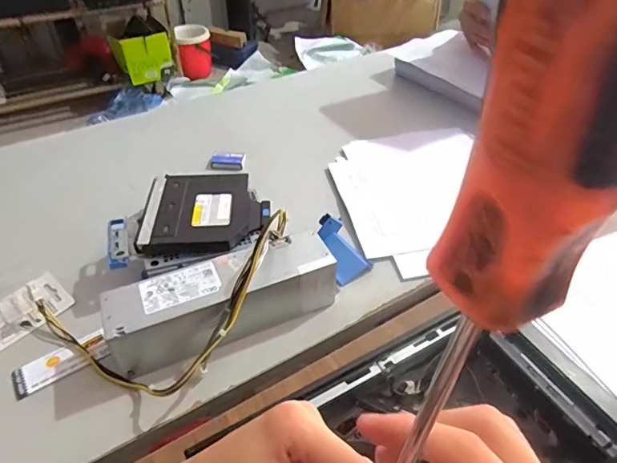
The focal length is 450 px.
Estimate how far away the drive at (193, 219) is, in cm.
56.1
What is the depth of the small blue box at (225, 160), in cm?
72.1
